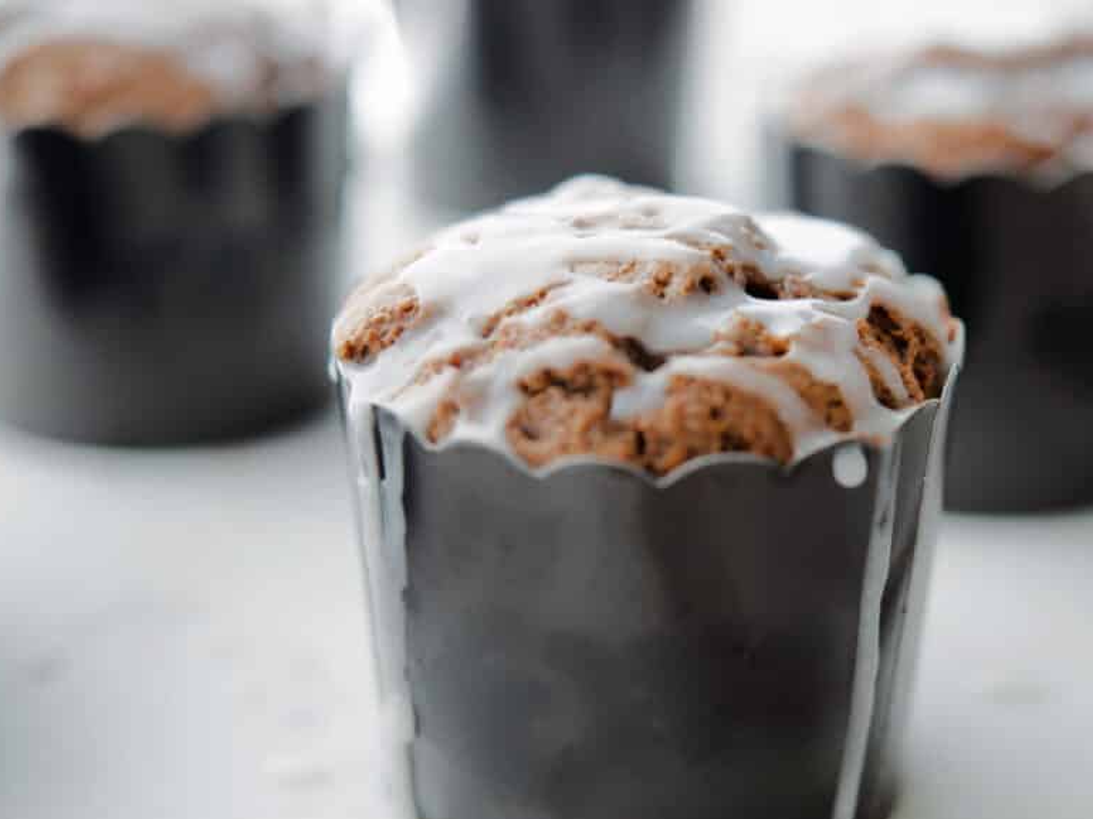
Query: Distance between the dark brown cake near <684, 369> and the black muffin cup near <649, 660> please
[A] 0.056 m [B] 0.018 m [C] 0.031 m
Result: [C]
Query: Depth-wise, which is further back, pixel <17, 809> or the blurred muffin in background near <1032, 234>?
[A] the blurred muffin in background near <1032, 234> [B] pixel <17, 809>
Result: [A]
Query: how far is the gingerbread muffin near <646, 534> from the blurred muffin in background near <1032, 234> in real life
[A] 0.063 m [B] 0.442 m [C] 0.231 m [D] 0.121 m
Result: [D]
Query: The black muffin cup near <649, 660> or pixel <876, 105>: which one is nearer the camera?
[A] pixel <876, 105> [B] the black muffin cup near <649, 660>
Result: [B]
Query: Which one is closer up, pixel <215, 463> or pixel <613, 554>?
[A] pixel <613, 554> [B] pixel <215, 463>
Result: [A]
